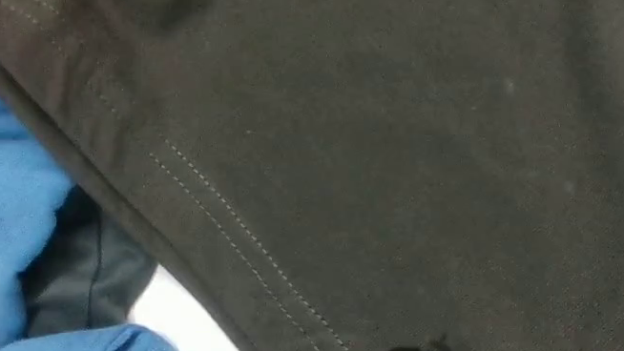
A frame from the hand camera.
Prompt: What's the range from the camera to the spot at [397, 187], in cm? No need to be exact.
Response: 23

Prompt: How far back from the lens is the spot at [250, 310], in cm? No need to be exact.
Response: 25

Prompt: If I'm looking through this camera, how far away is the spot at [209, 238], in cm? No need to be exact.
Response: 26

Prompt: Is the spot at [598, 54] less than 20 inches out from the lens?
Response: Yes

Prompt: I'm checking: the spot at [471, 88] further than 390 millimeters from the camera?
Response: No

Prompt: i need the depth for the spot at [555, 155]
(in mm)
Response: 212

